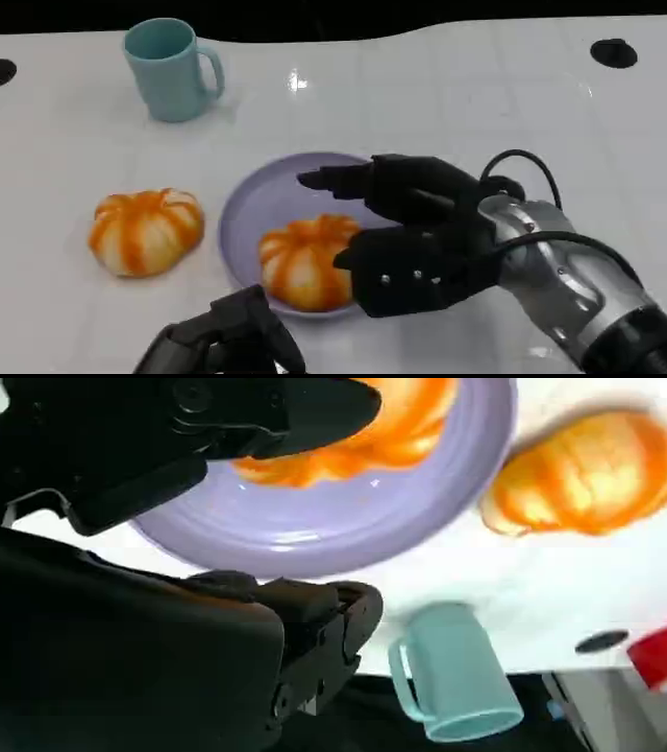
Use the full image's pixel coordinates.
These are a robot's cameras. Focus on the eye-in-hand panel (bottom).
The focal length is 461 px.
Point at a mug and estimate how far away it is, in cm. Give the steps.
Location: (451, 679)
Edge pixels: (416, 611), (476, 738)
Size in the image = √((476 - 416)² + (738 - 611)²) = 140 px
Physical size ≈ 11.3 cm
Distance = focal length × physical size / size in the image = 461 × 11.3 / 140 = 37.2 cm
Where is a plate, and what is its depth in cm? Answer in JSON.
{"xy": [456, 480], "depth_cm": 25.5}
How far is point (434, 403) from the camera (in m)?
0.183
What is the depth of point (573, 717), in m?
0.968
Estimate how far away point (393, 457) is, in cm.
20.7
